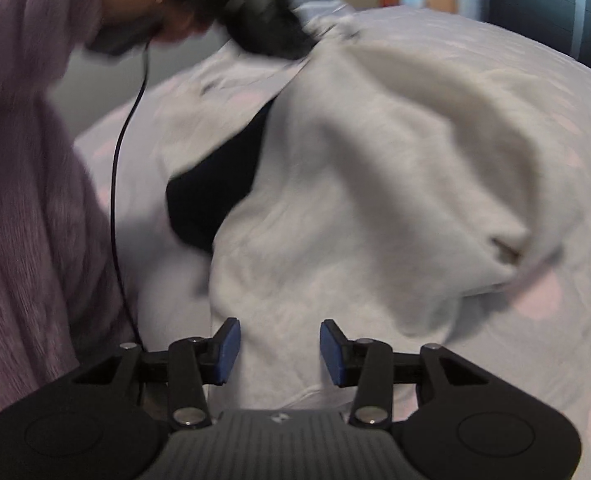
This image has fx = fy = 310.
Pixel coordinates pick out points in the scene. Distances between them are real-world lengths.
**Between the point at (270, 29) and the point at (91, 96), how far is it? Tell me briefly.**
It comes to 1460 millimeters.

**In this picture, how far from the camera is the point at (230, 80)? Tell me briefly.**
Roughly 558 millimeters from the viewpoint.

**How far apart, point to point, are the point at (95, 159) and the point at (502, 34)? Tell me briefly.**
The distance is about 1423 millimeters.

